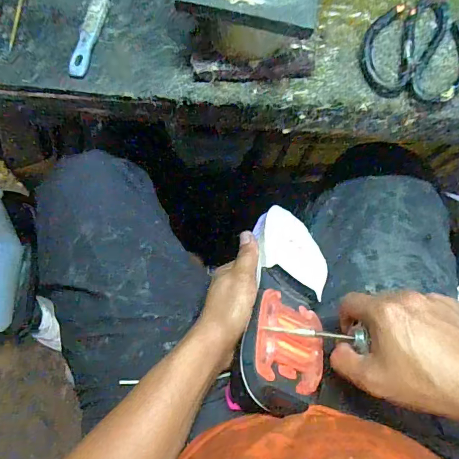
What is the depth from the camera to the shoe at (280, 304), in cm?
41.2
